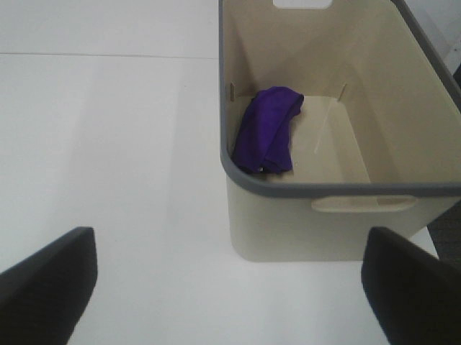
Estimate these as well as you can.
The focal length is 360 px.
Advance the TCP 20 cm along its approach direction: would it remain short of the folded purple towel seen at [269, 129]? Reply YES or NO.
YES.
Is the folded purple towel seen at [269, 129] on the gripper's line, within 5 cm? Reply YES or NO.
NO.
